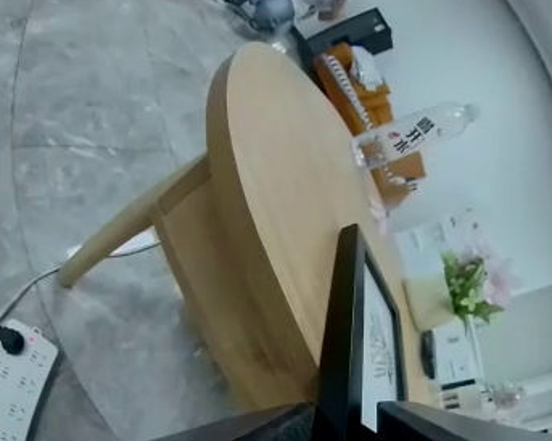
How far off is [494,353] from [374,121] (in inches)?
136.38

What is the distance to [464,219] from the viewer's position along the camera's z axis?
7.013 ft

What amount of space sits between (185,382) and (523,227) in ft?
11.197

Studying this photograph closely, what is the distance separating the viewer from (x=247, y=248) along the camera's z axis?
4.25 inches

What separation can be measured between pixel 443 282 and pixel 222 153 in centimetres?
40.5

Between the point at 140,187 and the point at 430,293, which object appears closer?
the point at 430,293

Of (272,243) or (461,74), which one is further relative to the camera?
(461,74)

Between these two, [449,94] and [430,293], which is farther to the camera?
[449,94]

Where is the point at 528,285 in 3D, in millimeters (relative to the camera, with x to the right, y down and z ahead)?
(3050, 614, 1907)

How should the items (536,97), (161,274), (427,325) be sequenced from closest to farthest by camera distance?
(427,325) → (161,274) → (536,97)

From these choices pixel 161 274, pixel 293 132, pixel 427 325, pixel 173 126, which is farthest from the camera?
pixel 173 126

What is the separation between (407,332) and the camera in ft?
0.980

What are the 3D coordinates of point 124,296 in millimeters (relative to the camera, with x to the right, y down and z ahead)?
(-311, 136, 463)

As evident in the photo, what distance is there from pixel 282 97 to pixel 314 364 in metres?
0.199

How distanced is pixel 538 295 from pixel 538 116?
7.400 feet

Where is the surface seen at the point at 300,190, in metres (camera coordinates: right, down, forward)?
(0.015, -0.019, 0.158)

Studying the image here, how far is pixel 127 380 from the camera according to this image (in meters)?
0.382

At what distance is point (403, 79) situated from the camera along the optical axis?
2636 millimetres

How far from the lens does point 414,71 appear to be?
2561 mm

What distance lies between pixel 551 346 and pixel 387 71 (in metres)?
4.357

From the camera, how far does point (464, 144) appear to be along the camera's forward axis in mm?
2320

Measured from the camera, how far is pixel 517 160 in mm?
1999

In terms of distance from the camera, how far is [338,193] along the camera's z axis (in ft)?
0.761
